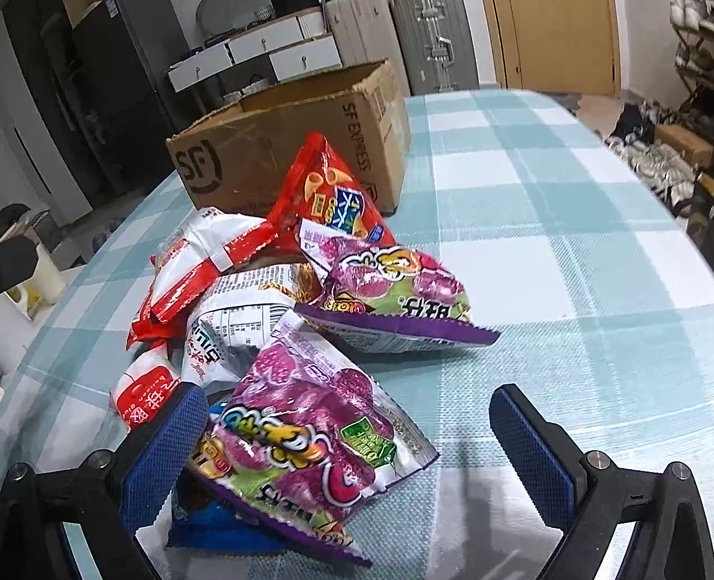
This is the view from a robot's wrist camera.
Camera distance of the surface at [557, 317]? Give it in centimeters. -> 17.9 cm
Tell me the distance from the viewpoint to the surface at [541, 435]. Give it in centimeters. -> 7.7 cm
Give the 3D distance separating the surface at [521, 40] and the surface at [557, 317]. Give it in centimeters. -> 248.5 cm
